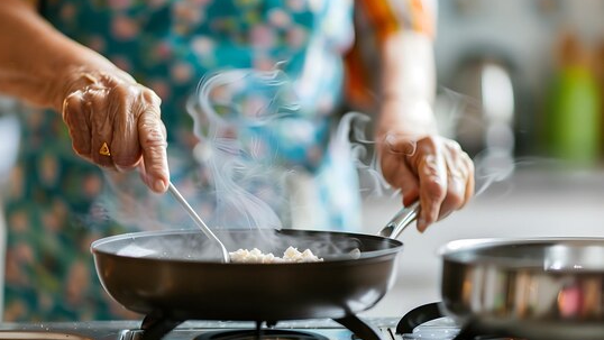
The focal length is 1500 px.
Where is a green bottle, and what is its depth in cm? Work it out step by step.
Position in the image: (574, 110)
Edge pixels: (572, 37), (577, 166)
Span in the image = √((577 − 572)² + (166 − 37)²) = 129 px
True span ≈ 25.0 cm
Depth = focal length × true span / span in the image = 1500 × 25.0 / 129 = 290.7 cm
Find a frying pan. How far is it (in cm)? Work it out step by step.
Position in the image: (250, 285)
Edge pixels: (100, 278), (394, 269)
Span in the image = √((394 − 100)² + (278 − 269)²) = 294 px
True span ≈ 22.2 cm
Depth = focal length × true span / span in the image = 1500 × 22.2 / 294 = 113.3 cm
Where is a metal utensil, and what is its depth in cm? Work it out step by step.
Position in the image: (199, 221)
Edge pixels: (170, 183), (229, 262)
Span in the image = √((229 − 170)² + (262 − 183)²) = 99 px
True span ≈ 8.2 cm
Depth = focal length × true span / span in the image = 1500 × 8.2 / 99 = 124.2 cm
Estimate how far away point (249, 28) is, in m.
1.713
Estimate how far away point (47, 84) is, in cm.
145.4
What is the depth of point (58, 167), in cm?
171.5
